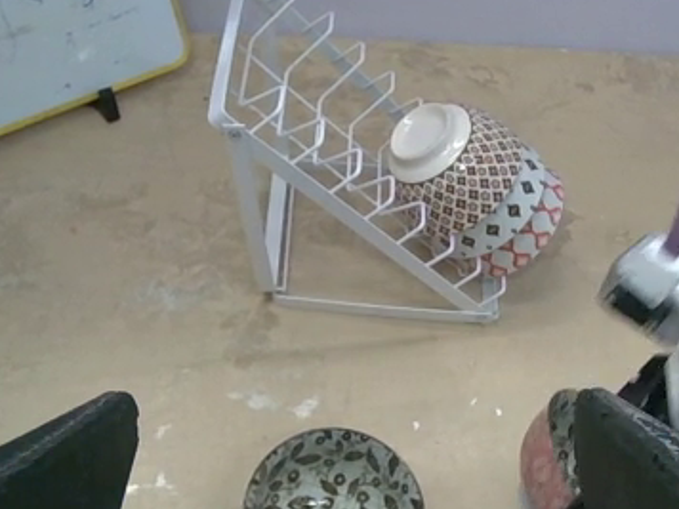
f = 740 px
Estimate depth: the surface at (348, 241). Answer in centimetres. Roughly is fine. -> About 68 centimetres.
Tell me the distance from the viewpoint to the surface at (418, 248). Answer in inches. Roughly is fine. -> 27 inches or so.
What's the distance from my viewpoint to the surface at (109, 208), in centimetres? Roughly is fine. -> Estimated at 67 centimetres.
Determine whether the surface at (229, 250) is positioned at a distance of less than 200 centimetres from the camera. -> yes
